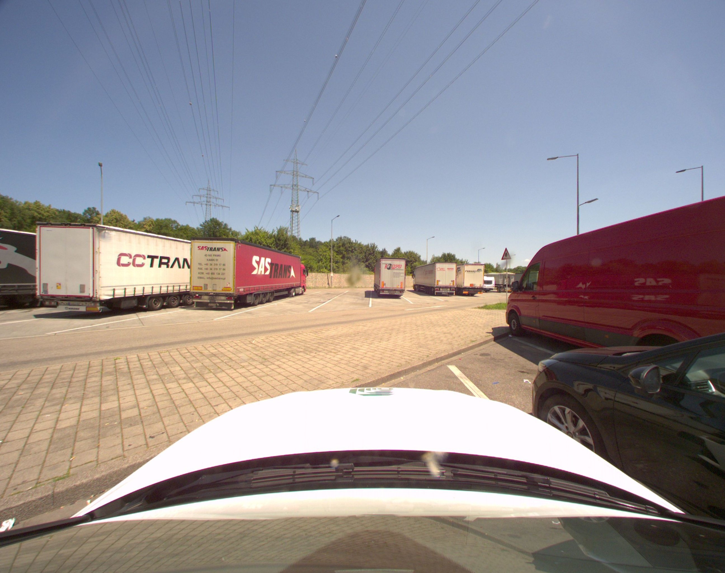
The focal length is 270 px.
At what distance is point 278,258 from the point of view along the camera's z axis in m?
21.8

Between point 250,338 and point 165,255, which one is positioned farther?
point 165,255

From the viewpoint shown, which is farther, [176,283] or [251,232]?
[251,232]

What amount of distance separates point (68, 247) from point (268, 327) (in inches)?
382

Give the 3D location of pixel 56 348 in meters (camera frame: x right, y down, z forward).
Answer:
(-7.72, 1.55, 6.74)

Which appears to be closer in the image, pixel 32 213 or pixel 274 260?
pixel 274 260

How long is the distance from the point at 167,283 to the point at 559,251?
18134mm

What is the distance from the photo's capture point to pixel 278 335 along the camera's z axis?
24.0 ft

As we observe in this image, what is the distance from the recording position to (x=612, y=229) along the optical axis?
4.63 metres

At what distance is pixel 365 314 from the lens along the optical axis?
13.6 m

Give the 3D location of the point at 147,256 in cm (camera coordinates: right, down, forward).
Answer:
(-1139, -147, 1406)

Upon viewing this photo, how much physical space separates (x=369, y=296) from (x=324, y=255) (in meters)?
25.0

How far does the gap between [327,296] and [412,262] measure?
45.1 m

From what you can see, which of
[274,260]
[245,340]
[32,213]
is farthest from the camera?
[32,213]

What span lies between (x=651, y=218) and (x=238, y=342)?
8004 millimetres

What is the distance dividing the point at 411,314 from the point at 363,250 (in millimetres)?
47277

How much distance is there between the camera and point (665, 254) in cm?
369

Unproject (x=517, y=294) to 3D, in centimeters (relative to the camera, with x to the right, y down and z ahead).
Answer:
(436, 28, 786)

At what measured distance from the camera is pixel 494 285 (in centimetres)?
4424

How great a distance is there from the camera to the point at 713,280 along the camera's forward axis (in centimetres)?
313

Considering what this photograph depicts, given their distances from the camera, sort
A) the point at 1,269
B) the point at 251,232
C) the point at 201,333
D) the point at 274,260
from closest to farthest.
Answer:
the point at 201,333 < the point at 1,269 < the point at 274,260 < the point at 251,232

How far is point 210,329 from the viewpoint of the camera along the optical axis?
370 inches

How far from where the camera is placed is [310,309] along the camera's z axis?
55.6 feet
